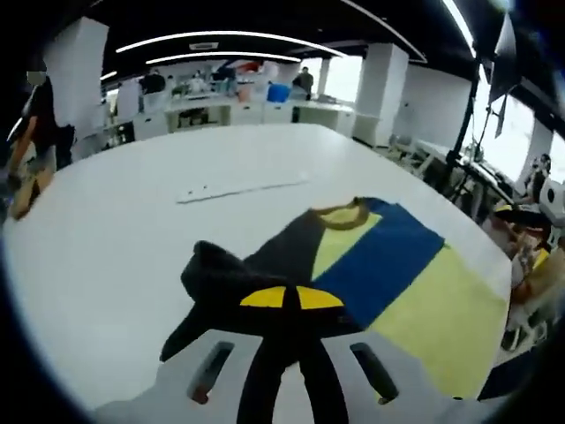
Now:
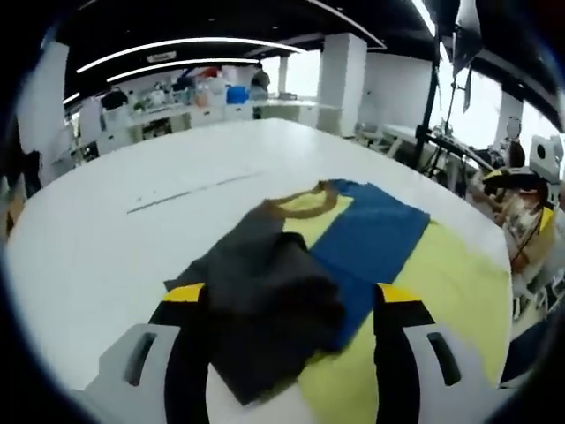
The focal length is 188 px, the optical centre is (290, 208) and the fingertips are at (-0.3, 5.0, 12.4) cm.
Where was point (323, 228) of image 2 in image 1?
[353, 241]
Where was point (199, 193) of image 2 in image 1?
[247, 195]
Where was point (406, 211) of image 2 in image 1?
[425, 233]
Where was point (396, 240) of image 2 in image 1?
[411, 259]
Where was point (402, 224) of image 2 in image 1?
[419, 245]
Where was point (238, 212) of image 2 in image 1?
[285, 218]
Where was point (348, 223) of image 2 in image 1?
[374, 238]
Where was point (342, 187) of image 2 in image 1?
[373, 205]
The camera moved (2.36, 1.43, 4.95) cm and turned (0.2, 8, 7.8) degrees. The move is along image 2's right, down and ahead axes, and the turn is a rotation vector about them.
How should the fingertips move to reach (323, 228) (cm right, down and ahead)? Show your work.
Same point in image 1: (353, 241)
Lens distortion: small
Corrected for the turn = (353, 241) rotated by (-0.2, -8, -7.8) degrees = (329, 234)
Parallax in x = 329 - 323 = 6 px, too small to triangulate
Depth: about 24.6 cm
Right of the camera = (x - centre x) * depth / focal length = (323 - 290) * 24.6 / 188 = 4.3 cm
Down from the camera = (y - centre y) * depth / focal length = (228 - 208) * 24.6 / 188 = 2.6 cm
From the fingertips = (right, down, depth) - fingertips = (4.3, 2.6, 24.6) - (-0.3, 5.0, 12.4) = (4.6, -2.4, 12.2) cm
Would closing now pinch that exact spot? no
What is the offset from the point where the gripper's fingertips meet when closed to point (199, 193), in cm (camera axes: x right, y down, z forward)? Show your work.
Same point in image 1: (247, 195)
Lens distortion: too large to triangulate
Depth: about 29.6 cm
Right of the camera: about -15.8 cm
Down from the camera: about -2.6 cm
From the fingertips = (right, down, depth) - fingertips = (-15.8, -2.6, 29.6) - (-0.3, 5.0, 12.4) = (-15.5, -7.6, 17.2) cm
Would closing now pinch that exact spot? no
